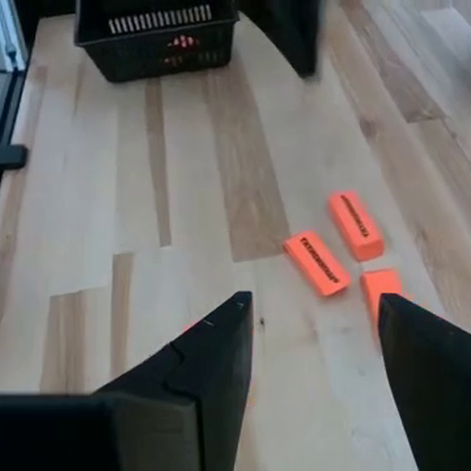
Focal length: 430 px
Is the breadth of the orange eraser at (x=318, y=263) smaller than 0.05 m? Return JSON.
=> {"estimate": true}
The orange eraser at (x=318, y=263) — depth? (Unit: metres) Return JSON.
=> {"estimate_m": 0.294}
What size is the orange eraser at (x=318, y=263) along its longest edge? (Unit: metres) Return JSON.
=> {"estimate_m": 0.052}
